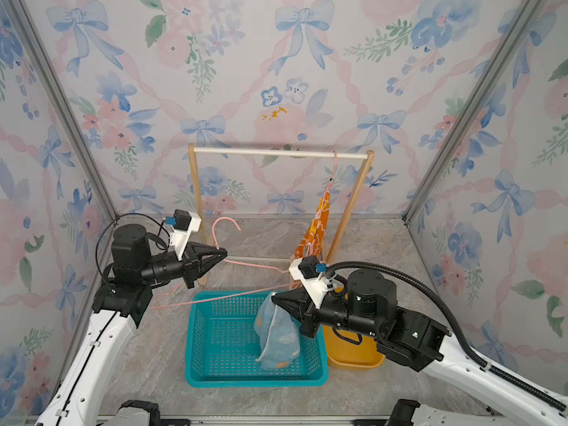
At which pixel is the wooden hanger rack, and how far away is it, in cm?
(195, 166), 78.0 cm
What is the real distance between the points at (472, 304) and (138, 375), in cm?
100.1
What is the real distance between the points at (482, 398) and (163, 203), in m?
1.09
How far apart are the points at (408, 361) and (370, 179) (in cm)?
82.1
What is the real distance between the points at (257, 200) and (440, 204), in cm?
65.4
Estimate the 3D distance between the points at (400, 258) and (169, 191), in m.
0.88
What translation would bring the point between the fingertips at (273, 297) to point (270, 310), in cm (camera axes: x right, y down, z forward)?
-0.4, 3.0, 2.3
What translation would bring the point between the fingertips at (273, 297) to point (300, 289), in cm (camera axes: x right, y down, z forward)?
5.0, -2.2, -3.8
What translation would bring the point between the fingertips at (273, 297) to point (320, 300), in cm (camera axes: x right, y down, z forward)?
8.0, -0.7, -6.9
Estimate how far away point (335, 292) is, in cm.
55.7
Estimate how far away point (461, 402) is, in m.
0.81
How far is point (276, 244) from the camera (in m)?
1.15
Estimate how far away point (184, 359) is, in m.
0.78
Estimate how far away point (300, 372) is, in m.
0.86
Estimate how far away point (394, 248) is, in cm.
114.6
